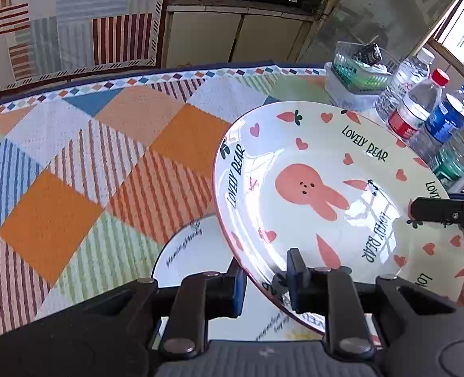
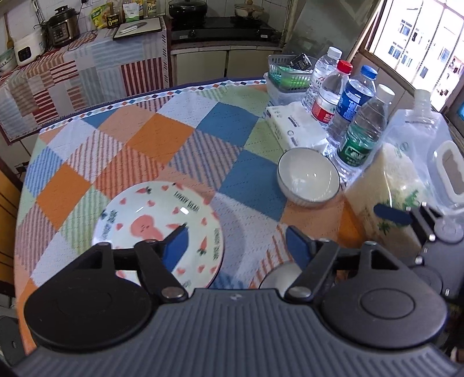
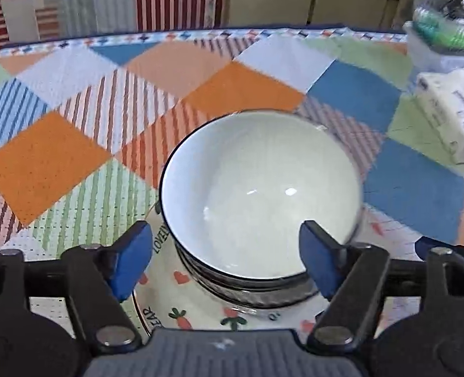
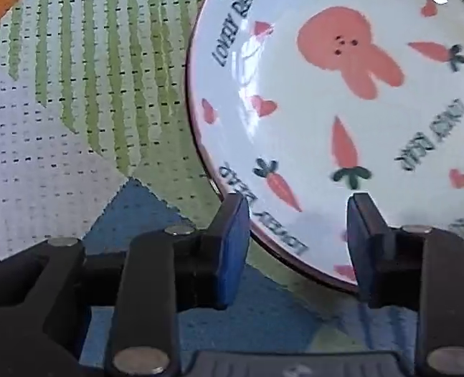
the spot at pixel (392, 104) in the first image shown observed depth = 51 cm
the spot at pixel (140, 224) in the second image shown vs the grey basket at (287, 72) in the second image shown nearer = the spot at pixel (140, 224) in the second image shown
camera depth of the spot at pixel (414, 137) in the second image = 24 cm
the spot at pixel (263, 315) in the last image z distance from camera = 25 cm
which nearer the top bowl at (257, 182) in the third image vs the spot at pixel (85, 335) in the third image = the spot at pixel (85, 335) in the third image
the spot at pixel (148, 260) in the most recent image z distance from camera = 10 cm
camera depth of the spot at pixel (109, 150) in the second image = 43 cm
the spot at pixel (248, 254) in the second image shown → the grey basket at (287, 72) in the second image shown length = 42 cm
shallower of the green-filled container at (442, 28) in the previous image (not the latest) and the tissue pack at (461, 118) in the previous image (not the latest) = the tissue pack
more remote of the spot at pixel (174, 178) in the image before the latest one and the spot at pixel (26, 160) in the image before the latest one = the spot at pixel (26, 160) in the image before the latest one
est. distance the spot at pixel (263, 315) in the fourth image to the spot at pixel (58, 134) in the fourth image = 14 cm
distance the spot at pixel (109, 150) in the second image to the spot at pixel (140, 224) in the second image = 22 cm
